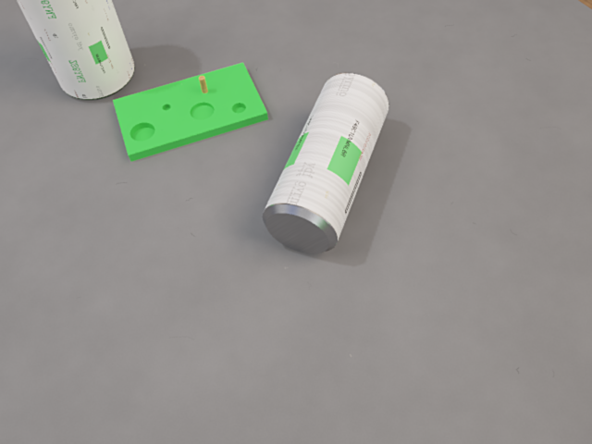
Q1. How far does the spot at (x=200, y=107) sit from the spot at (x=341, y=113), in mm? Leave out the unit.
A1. 137

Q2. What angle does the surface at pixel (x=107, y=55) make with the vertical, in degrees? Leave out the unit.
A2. 0

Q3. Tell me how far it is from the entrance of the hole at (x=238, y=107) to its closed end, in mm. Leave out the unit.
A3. 5

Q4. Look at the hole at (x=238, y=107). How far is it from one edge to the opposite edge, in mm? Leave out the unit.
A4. 12

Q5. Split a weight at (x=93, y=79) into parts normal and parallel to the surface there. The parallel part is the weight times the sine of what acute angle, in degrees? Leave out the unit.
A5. 90

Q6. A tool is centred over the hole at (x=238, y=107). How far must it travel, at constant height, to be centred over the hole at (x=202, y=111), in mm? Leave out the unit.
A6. 30

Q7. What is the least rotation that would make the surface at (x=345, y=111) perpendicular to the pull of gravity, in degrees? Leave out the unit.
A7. 8

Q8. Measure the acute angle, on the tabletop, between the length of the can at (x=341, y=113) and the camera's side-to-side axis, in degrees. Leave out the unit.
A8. 70

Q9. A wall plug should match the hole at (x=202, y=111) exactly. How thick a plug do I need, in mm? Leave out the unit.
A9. 20

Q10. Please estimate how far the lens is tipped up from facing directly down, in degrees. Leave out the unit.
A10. 34

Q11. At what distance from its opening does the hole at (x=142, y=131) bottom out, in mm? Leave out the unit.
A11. 6

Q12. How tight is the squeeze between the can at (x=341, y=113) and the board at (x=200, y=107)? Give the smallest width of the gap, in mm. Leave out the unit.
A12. 44

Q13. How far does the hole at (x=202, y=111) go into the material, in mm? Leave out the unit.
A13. 4

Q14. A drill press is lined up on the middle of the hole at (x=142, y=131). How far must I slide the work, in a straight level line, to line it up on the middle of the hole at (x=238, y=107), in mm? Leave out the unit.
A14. 80

